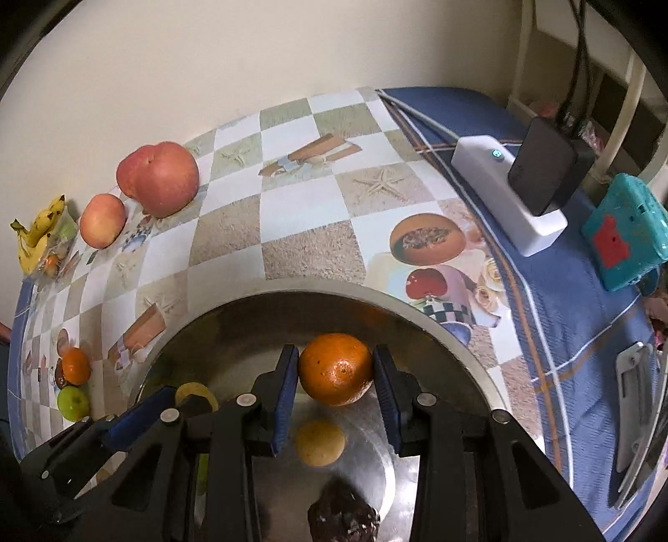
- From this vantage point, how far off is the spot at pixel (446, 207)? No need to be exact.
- About 17 cm.
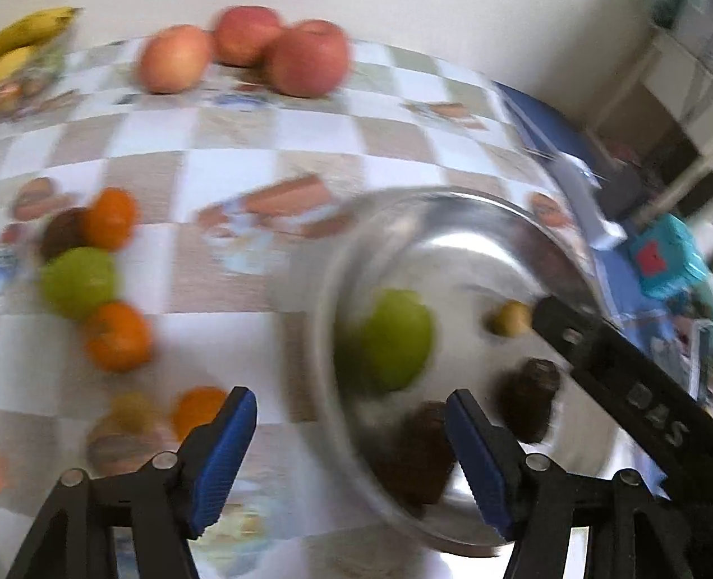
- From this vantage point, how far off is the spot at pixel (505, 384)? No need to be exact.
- About 21 cm.
